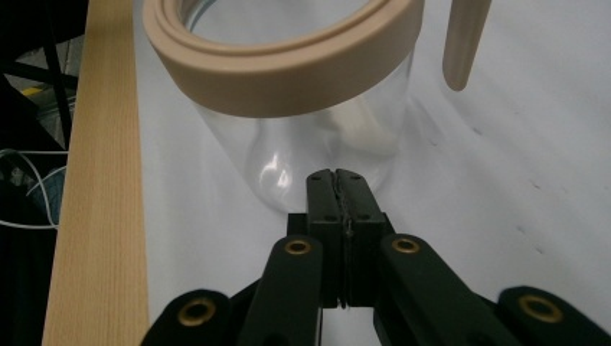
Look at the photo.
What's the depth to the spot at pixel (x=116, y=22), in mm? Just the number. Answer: 271
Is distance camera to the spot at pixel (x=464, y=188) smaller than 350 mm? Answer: Yep
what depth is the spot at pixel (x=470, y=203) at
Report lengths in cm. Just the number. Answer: 13.9
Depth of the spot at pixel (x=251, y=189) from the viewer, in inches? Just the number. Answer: 6.2
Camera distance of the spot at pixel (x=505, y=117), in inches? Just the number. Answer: 6.2
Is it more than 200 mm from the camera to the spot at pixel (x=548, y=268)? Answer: Nope
